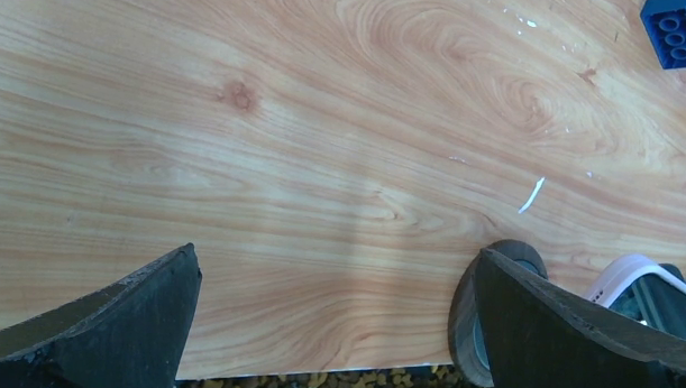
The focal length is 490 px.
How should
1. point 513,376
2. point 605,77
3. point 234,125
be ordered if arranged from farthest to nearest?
point 605,77 > point 234,125 > point 513,376

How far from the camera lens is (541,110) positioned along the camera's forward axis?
0.311 metres

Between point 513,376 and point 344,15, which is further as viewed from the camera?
point 344,15

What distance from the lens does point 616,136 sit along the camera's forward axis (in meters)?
0.373

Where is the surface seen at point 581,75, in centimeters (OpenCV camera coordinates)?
(16.3, -8.1, 33.4)

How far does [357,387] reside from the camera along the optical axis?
0.268m

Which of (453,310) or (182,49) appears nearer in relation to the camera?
(182,49)

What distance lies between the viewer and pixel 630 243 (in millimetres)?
407

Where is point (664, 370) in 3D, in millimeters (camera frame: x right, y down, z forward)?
(44, 24, 66)

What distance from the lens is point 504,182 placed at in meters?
0.297

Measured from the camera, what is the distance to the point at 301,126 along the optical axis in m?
0.211

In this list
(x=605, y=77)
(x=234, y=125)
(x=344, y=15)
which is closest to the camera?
(x=234, y=125)

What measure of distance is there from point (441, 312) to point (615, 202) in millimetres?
201

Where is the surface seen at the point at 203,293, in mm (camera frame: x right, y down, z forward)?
(-56, 40, 192)

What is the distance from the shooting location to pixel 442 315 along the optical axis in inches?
10.93

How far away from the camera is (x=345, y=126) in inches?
8.82

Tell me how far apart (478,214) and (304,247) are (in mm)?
119

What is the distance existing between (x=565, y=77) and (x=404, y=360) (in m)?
0.212

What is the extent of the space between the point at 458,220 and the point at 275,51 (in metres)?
0.141

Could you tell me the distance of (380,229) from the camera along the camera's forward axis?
243mm

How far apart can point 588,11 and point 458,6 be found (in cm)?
13.1

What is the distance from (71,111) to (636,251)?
0.433m

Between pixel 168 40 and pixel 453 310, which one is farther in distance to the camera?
pixel 453 310
